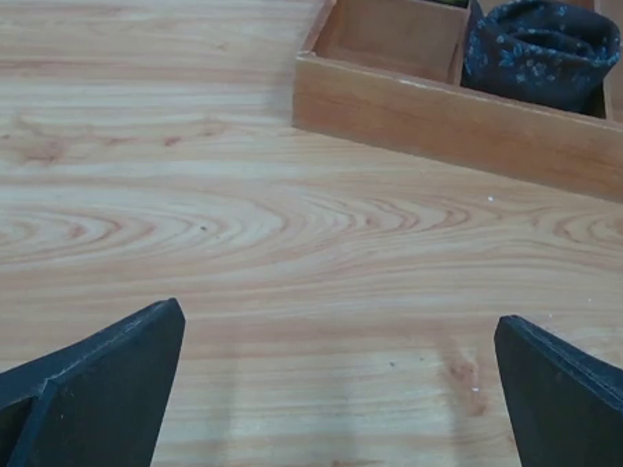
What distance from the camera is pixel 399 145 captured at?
320mm

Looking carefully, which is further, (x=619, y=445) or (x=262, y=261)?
(x=262, y=261)

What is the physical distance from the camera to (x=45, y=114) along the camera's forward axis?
33.0 centimetres

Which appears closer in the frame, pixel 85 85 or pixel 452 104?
pixel 452 104

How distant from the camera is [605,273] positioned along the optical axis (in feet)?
0.909

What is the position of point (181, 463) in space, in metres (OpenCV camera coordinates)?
(-0.050, 0.089, 0.209)

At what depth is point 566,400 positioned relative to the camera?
0.327ft

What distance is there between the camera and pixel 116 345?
11.0 cm

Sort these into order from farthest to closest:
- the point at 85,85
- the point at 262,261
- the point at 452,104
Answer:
the point at 85,85 → the point at 452,104 → the point at 262,261

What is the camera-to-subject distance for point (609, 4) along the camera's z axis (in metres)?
0.387

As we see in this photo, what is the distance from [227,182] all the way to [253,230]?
0.037 meters

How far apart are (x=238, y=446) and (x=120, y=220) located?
13.4 centimetres

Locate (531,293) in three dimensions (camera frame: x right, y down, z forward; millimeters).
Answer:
(111, 31, 267)

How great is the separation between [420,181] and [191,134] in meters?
0.137

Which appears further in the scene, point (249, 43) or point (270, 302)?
point (249, 43)

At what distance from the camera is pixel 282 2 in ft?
1.396

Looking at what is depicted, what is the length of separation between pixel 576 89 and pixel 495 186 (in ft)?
0.219

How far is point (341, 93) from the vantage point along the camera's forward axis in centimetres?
30.4

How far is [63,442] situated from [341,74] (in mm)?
245

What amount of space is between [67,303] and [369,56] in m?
0.247

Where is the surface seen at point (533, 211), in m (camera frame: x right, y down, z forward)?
(0.126, -0.012, 0.303)

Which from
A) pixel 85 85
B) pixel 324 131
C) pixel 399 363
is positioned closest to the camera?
pixel 399 363

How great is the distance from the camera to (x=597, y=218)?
302 mm
